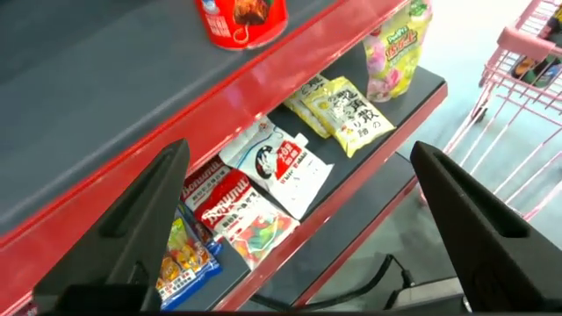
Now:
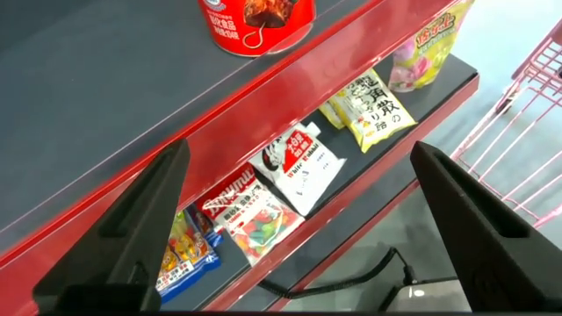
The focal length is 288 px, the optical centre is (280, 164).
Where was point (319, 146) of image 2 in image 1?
[307, 153]
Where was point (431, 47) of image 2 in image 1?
[400, 60]
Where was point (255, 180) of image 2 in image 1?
[251, 188]
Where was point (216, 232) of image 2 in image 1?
[216, 241]
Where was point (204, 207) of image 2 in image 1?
[203, 217]
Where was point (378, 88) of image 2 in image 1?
[357, 99]
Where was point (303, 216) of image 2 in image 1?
[298, 220]
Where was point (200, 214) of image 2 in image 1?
[200, 225]
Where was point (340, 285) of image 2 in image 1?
[341, 298]
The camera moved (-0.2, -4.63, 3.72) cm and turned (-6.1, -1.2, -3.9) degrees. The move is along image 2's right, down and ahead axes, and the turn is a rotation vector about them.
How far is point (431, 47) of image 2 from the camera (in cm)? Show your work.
Same point in image 1: (400, 60)
Lens distortion: small
Corrected for the turn = (400, 60) rotated by (6.1, 1.2, 3.9) degrees = (421, 32)
Parallax in y = 32 - 47 = -15 px
Pixels from centre = 32 - 164 = -132 px
Depth = (focal length × move down - pixels from centre × move ahead) / parallax = (288 × (-4.63) - (-132) × 3.72) / (-15) = (-1333.44 - (-491.04)) / (-15) = -842.4 / (-15) = 56.2 cm
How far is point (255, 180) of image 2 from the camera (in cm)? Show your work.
Same point in image 1: (251, 188)
Lens distortion: small
Corrected for the turn = (251, 188) rotated by (6.1, 1.2, 3.9) degrees = (257, 155)
Parallax in y = 155 - 180 = -25 px
Pixels from centre = 155 - 164 = -9 px
Depth = (focal length × move down - pixels from centre × move ahead) / parallax = (288 × (-4.63) - (-9) × 3.72) / (-25) = (-1333.44 - (-33.48)) / (-25) = -1299.96 / (-25) = 52.0 cm
